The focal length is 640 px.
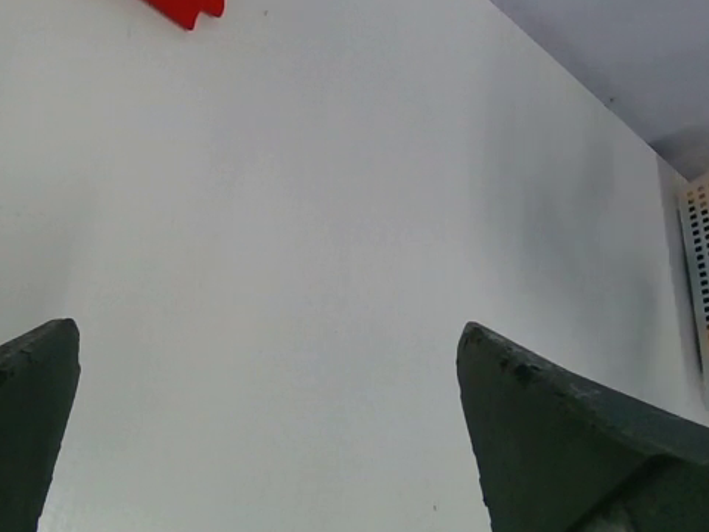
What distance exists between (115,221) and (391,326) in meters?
0.203

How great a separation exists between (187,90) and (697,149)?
27.66 inches

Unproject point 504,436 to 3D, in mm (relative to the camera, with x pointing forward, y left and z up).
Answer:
(122, -27, -32)

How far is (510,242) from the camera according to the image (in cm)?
56.5

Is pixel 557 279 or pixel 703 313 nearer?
pixel 557 279

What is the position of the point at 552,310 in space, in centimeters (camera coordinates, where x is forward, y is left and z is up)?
(58.1, -17.0, -3.8)

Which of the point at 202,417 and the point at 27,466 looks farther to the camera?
the point at 202,417

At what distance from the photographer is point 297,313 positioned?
392 millimetres

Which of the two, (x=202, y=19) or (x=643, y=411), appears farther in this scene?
(x=202, y=19)

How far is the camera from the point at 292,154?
422 millimetres

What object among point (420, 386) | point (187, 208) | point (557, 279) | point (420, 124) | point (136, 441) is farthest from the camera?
point (557, 279)

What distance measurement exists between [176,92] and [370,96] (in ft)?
0.562

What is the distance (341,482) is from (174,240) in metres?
0.174

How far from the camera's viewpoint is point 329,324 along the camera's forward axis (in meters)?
0.407

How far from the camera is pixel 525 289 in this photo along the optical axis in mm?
562

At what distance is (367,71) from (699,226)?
49.9cm

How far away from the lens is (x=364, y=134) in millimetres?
476

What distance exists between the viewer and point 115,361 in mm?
307

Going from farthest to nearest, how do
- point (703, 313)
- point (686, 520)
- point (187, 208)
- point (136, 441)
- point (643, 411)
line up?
point (703, 313)
point (187, 208)
point (136, 441)
point (643, 411)
point (686, 520)

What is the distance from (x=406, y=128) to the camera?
0.510m

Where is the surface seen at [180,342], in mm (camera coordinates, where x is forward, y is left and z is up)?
(333, 94, -41)

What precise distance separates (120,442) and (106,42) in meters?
0.223

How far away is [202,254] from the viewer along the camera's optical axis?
0.356m
